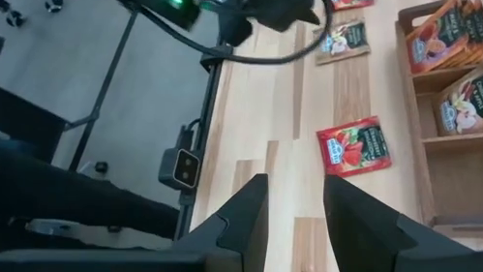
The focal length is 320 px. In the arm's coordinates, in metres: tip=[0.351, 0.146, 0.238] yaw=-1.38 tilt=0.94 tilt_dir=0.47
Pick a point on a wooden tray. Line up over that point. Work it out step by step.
Wooden tray: at (470, 190)
Where the gripper would land: (367, 268)
Offset right in the image: about 0.108 m
Offset up in the image: about 0.065 m
Image right, in the arm's axes = (cos(yaw), sin(yaw)) = (cos(-1.38), sin(-1.38)) = (0.190, -0.982)
Image up, in the arm's axes = (-sin(yaw), cos(yaw)) = (0.982, 0.190)
Move = offset right * image right + offset up * image up = 0.108 * (0.190, -0.982) + 0.065 * (0.982, 0.190) = (0.084, -0.094) m
Target = tip + move = (0.351, 0.146) + (0.084, -0.094) = (0.435, 0.052) m
Distance to move = sqrt(0.084^2 + (-0.094)^2) = 0.126 m
Lined up to begin with (within 0.02 m)? 0.126 >= 0.02, so no
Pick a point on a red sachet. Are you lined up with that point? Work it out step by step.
Red sachet: at (352, 142)
Where the gripper would land: (367, 268)
Offset right in the image: about 0.005 m, after correcting for the viewing angle (in raw pixels, the point is left of the landing spot)
Offset up in the image: about 0.138 m
Image right, in the arm's axes = (cos(yaw), sin(yaw)) = (cos(-1.38), sin(-1.38)) = (0.190, -0.982)
Image up, in the arm's axes = (-sin(yaw), cos(yaw)) = (0.982, 0.190)
Move = offset right * image right + offset up * image up = 0.005 * (0.190, -0.982) + 0.138 * (0.982, 0.190) = (0.136, 0.021) m
Target = tip + move = (0.351, 0.146) + (0.136, 0.021) = (0.487, 0.167) m
Distance to move = sqrt(0.136^2 + 0.021^2) = 0.138 m
Lined up (within 0.02 m)? 0.138 >= 0.02, so no
